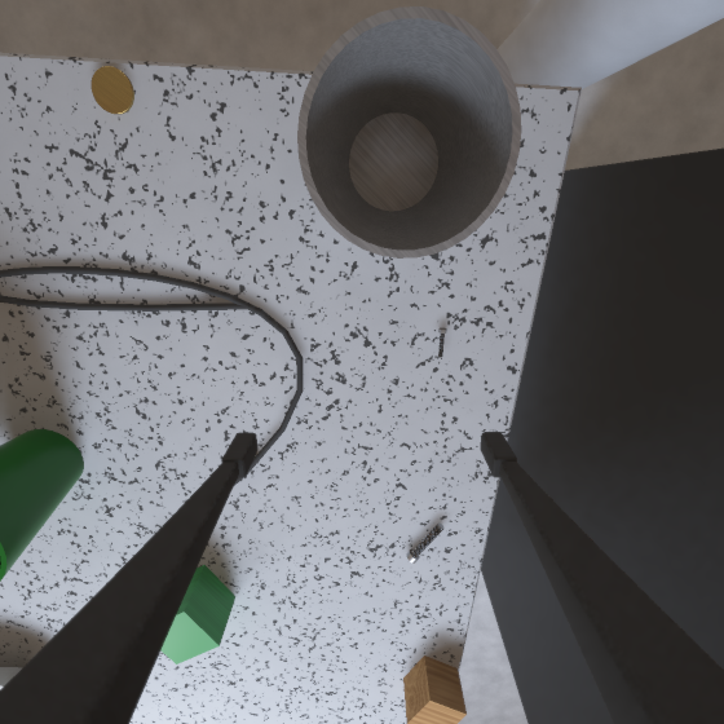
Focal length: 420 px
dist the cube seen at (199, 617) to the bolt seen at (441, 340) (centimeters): 26.7
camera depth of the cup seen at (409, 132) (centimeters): 21.9
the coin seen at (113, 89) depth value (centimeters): 21.5
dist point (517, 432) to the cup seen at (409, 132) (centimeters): 85.0
